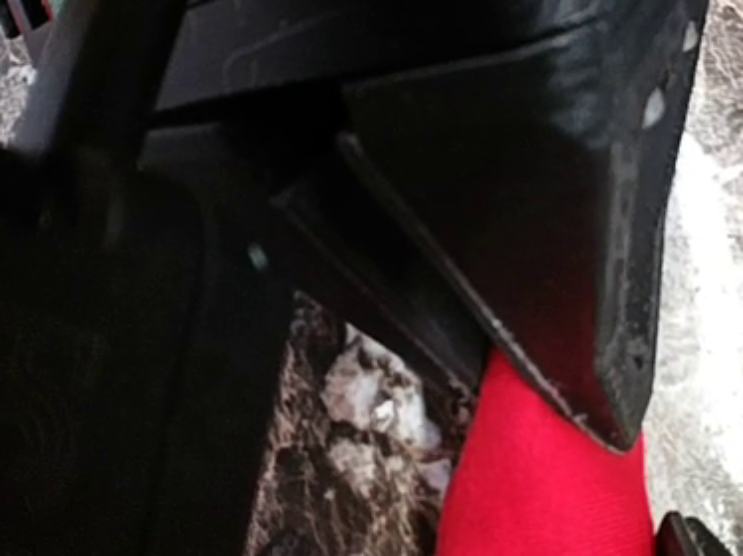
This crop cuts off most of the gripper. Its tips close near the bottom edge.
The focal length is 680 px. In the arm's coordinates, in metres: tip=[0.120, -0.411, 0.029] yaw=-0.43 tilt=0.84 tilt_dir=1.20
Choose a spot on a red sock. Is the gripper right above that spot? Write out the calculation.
Red sock: at (543, 545)
Going straight down, the gripper lands at: (487, 545)
Offset right in the picture ≈ 0.008 m
Offset up in the picture ≈ 0.000 m
Picture right, in the arm's axes = (cos(yaw), sin(yaw)) = (cos(-0.43), sin(-0.43)) = (0.909, -0.417)
Picture up, in the arm's axes = (-sin(yaw), cos(yaw)) = (0.417, 0.909)
Move = offset right × picture right + offset up × picture up = 0.008 × (0.909, -0.417) + 0.000 × (0.417, 0.909) = (0.007, -0.003) m
Goal = tip + move = (0.120, -0.411) + (0.007, -0.003) = (0.127, -0.414) m
Distance to move = √(0.007² + (-0.003)²) = 0.008 m
Lined up (within 0.02 m)? 0.008 < 0.02, so yes
